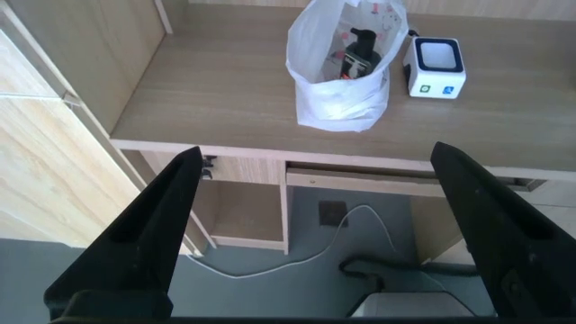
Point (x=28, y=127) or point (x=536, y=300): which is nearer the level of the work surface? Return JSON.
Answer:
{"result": "point (x=28, y=127)"}
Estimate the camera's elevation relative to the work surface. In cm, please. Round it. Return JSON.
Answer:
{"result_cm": 41}
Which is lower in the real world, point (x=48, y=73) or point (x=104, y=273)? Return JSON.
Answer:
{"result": "point (x=48, y=73)"}
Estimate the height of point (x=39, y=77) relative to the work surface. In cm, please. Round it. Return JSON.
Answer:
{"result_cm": 14}
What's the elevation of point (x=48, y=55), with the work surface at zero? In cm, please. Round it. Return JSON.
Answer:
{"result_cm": 16}
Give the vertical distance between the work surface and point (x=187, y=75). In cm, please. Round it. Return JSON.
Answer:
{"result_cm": 0}
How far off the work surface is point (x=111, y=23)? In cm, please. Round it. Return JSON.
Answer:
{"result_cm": 12}
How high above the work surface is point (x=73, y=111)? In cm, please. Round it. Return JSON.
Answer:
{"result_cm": 8}
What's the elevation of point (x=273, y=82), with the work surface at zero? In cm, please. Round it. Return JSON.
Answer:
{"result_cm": 0}
